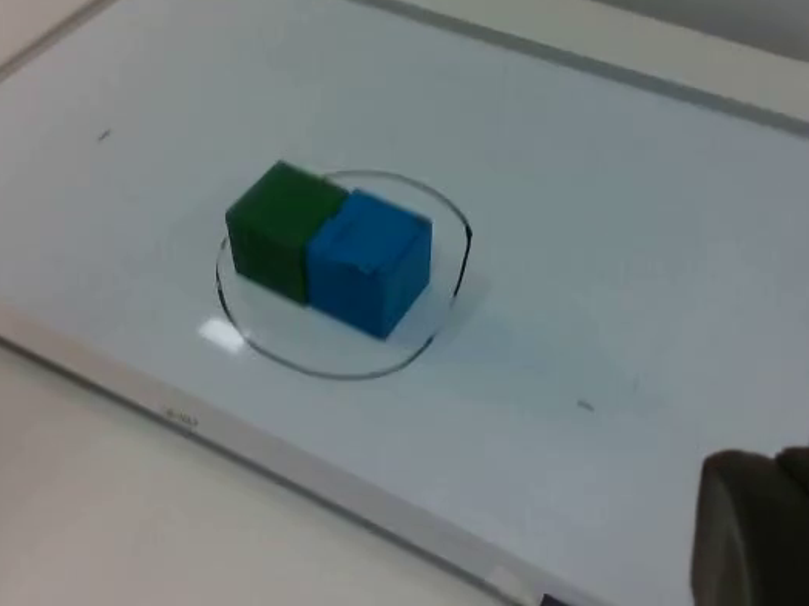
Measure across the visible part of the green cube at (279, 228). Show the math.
Physical size ~ 6.6 cm
Opposite edges: (256, 281), (304, 172)
Apparent size = sqrt((304 - 256)**2 + (281 - 172)**2) = 119 px
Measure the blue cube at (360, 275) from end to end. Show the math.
Physical size ~ 6.7 cm
Opposite edges: (339, 319), (395, 207)
Apparent size = sqrt((395 - 339)**2 + (319 - 207)**2) = 125 px
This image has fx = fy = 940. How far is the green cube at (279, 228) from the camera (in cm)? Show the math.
Depth = focal length * physical size / apparent size = 940 * 6.6 / 119 = 52.1 cm
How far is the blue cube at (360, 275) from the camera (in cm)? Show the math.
Depth = focal length * physical size / apparent size = 940 * 6.7 / 125 = 50.4 cm
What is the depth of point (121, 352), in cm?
50.3
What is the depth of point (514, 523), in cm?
43.7
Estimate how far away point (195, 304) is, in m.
0.526
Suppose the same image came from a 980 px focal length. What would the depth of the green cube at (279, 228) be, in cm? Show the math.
Depth = focal length * physical size / apparent size = 980 * 6.6 / 119 = 54.4 cm
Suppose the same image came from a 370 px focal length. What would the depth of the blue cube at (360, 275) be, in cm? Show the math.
Depth = focal length * physical size / apparent size = 370 * 6.7 / 125 = 19.8 cm
